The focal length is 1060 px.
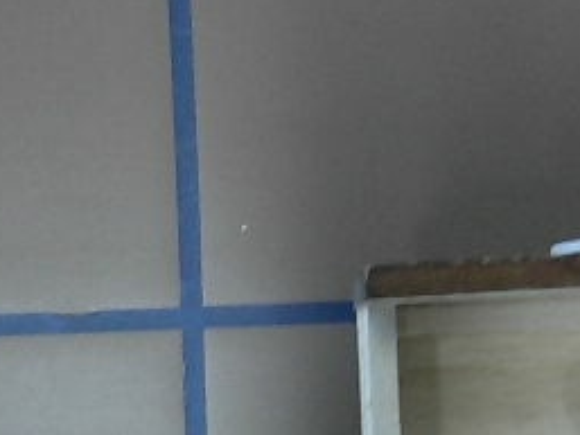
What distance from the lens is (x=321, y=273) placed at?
0.458 meters

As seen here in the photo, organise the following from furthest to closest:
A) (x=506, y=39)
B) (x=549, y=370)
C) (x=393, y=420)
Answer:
(x=506, y=39)
(x=549, y=370)
(x=393, y=420)

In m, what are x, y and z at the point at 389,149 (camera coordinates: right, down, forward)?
(0.042, -0.028, 0.457)

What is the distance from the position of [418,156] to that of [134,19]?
13.4 centimetres

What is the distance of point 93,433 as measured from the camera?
46.1 cm

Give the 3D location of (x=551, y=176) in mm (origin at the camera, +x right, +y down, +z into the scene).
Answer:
(111, -17, 456)

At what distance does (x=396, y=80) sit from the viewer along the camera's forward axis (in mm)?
456

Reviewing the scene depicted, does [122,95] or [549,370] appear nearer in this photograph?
[549,370]

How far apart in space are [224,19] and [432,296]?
0.667 ft

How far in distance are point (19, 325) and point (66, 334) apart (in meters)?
0.021

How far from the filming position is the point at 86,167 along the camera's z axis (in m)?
0.458

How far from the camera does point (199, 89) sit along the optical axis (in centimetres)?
45.7

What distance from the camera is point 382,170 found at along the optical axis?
45.7cm

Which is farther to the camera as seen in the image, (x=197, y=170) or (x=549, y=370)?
(x=197, y=170)

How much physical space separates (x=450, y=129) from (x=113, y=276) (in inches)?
6.21

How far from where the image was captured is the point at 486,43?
45.5 cm

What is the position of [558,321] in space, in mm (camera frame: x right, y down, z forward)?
(89, 34, 349)

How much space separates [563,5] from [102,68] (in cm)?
19.5

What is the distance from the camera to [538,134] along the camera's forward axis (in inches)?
17.94

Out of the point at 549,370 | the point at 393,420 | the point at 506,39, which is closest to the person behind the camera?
the point at 393,420

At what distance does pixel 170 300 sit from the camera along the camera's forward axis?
18.07 inches

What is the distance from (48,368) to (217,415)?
7.8 cm

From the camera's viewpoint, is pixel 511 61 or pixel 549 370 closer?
pixel 549 370
